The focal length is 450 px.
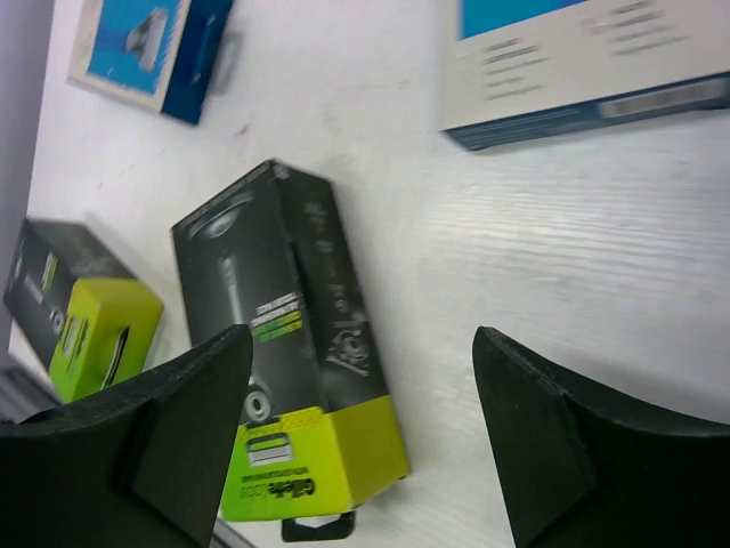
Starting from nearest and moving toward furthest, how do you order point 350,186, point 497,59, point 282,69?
point 497,59
point 350,186
point 282,69

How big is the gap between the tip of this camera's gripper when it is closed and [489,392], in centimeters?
4.7

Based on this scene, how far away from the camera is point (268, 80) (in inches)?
12.89

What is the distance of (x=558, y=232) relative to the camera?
20.9cm

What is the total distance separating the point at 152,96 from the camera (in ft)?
1.160

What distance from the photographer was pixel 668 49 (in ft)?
0.521

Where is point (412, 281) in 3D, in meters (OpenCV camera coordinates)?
(0.028, 0.005, 0.251)

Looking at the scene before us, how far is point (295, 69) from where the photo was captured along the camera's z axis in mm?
312

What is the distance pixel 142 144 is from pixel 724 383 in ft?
1.505

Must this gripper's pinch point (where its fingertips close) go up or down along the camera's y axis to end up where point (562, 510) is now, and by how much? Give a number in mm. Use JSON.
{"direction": "down", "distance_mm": 24}

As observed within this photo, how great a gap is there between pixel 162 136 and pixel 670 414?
428 mm

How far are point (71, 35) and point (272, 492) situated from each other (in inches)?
22.53

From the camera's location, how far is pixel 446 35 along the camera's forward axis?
210 millimetres

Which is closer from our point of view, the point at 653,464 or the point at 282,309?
the point at 653,464

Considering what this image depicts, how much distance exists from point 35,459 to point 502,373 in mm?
97

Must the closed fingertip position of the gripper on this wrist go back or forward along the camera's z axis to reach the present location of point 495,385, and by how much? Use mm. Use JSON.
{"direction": "back", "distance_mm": 28}

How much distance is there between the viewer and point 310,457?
0.217m

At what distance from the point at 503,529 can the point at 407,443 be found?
6.1 centimetres

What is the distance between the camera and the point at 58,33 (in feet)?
1.781

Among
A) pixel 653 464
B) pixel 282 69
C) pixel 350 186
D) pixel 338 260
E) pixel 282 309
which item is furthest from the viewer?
pixel 282 69

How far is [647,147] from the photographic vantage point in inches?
7.48

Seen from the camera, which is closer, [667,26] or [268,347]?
[667,26]

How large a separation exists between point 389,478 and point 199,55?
0.330 m

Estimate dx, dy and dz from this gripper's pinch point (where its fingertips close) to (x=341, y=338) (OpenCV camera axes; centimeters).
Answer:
(-0.8, 1.6, 8.5)

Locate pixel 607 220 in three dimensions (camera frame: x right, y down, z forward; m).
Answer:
(0.108, -0.023, 0.198)

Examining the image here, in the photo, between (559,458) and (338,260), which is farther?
(338,260)

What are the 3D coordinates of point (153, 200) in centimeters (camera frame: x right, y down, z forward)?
(-18.9, -6.5, 40.4)
